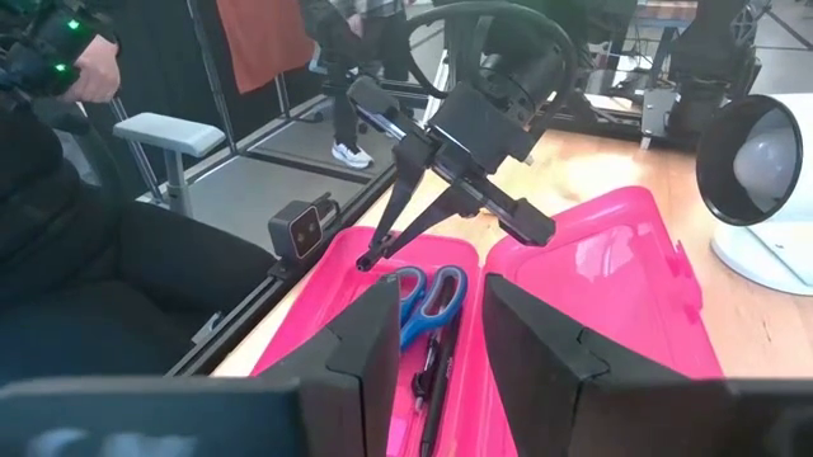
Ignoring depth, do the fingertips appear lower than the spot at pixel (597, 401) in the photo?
no
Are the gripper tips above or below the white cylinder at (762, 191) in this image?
below
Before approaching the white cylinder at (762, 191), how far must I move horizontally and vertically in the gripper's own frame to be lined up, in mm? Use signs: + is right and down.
[293, 36]
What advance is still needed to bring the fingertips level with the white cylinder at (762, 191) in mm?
240
